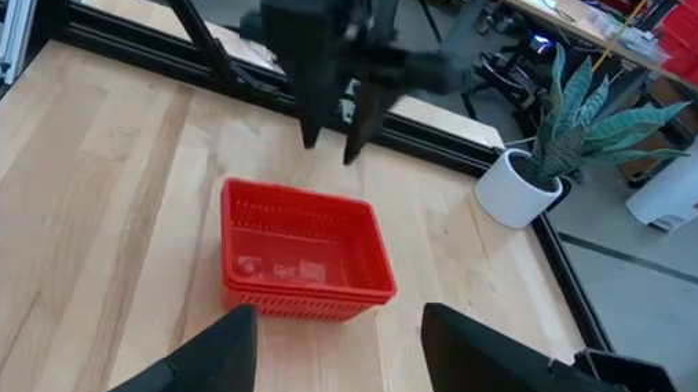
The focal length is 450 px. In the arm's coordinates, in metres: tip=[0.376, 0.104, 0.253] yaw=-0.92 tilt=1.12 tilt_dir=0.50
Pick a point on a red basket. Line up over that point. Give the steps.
Red basket: at (304, 263)
Where the gripper would land: below the picture
Offset right in the picture ≈ 0.076 m
Offset up in the picture ≈ 0.237 m
Picture right, in the arm's axes = (cos(yaw), sin(yaw)) = (cos(-0.92), sin(-0.92)) = (0.606, -0.796)
Picture up, in the arm's axes = (-sin(yaw), cos(yaw)) = (0.796, 0.606)
Move = offset right * picture right + offset up * picture up = 0.076 * (0.606, -0.796) + 0.237 * (0.796, 0.606) = (0.235, 0.083) m
New position = tip + move = (0.376, 0.104) + (0.235, 0.083) = (0.611, 0.187) m
Distance to move = sqrt(0.235^2 + 0.083^2) = 0.249 m
Already lined up (within 0.02 m)? 0.249 >= 0.02, so no
